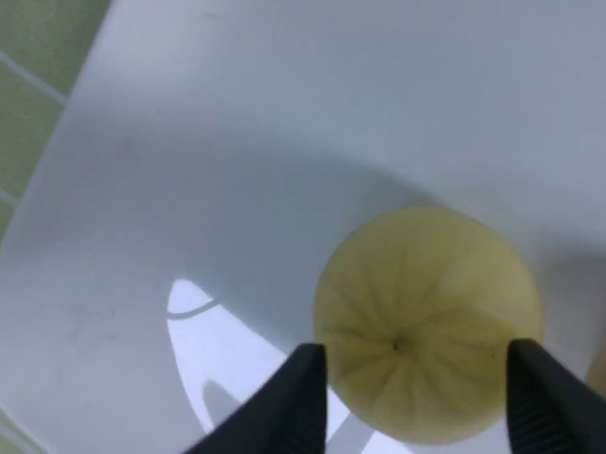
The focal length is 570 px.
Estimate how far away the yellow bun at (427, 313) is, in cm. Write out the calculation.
Real size: about 5.3 cm
Edges: (370, 424), (475, 221)
Size in the image = sqrt((475 - 370)^2 + (424 - 221)^2) = 229 px
Distance = focal length * real size / size in the image = 570 * 5.3 / 229 = 13.2 cm
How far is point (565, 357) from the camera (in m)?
0.153
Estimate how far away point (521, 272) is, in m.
0.134
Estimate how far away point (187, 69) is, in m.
0.163
